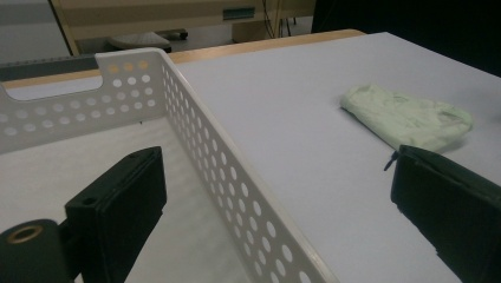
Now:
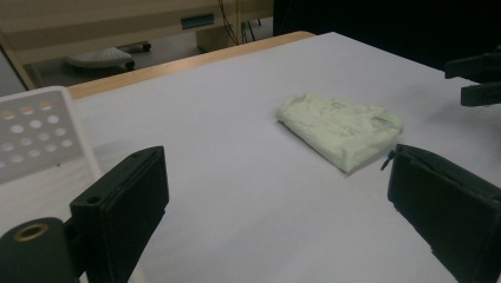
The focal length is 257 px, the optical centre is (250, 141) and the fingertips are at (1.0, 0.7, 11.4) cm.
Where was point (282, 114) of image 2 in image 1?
[348, 101]
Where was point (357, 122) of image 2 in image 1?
[423, 115]
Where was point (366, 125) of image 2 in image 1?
[433, 119]
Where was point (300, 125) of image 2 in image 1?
[367, 112]
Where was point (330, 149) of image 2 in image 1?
[397, 137]
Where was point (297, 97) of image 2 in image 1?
[362, 86]
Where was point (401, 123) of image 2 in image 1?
[471, 119]
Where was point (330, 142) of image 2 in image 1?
[397, 130]
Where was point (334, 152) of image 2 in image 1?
[402, 140]
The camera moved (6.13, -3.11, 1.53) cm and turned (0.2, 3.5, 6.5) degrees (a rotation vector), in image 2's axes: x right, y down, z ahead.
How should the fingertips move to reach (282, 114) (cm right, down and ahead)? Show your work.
Same point in image 1: (348, 101)
Lens distortion: small
Corrected for the turn = (348, 101) rotated by (-0.2, -3.5, -6.5) degrees = (325, 93)
Parallax in x = 325 - 282 = 43 px
Pixels from centre = 325 - 250 = 75 px
Depth = (focal length * move right - pixels from centre * move ahead) / parallax = (257 * 6.13 - 75 * 1.53) / 43 = (1575.41 - 114.75) / 43 = 1460.66 / 43 = 34.0 cm
Right of the camera = (x - centre x) * depth / focal length = (282 - 250) * 34.0 / 257 = 4.2 cm
Down from the camera = (y - centre y) * depth / focal length = (114 - 141) * 34.0 / 257 = -3.6 cm
From the fingertips = (right, down, depth) - fingertips = (4.2, -3.6, 34.0) - (1.0, 0.7, 11.4) = (3.2, -4.3, 22.6) cm
Would closing now pinch that exact spot? no
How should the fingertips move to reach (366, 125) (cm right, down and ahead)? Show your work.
Same point in image 1: (433, 119)
Lens distortion: small
Corrected for the turn = (433, 119) rotated by (-0.2, -3.5, -6.5) degrees = (407, 102)
Parallax in x = 407 - 366 = 41 px
Pixels from centre = 407 - 250 = 157 px
Depth = (focal length * move right - pixels from centre * move ahead) / parallax = (257 * 6.13 - 157 * 1.53) / 41 = (1575.41 - 240.21) / 41 = 1335.2 / 41 = 32.6 cm
Right of the camera = (x - centre x) * depth / focal length = (366 - 250) * 32.6 / 257 = 14.7 cm
Down from the camera = (y - centre y) * depth / focal length = (125 - 141) * 32.6 / 257 = -2.0 cm
From the fingertips = (right, down, depth) - fingertips = (14.7, -2.0, 32.6) - (1.0, 0.7, 11.4) = (13.7, -2.7, 21.2) cm
Would closing now pinch that exact spot? no
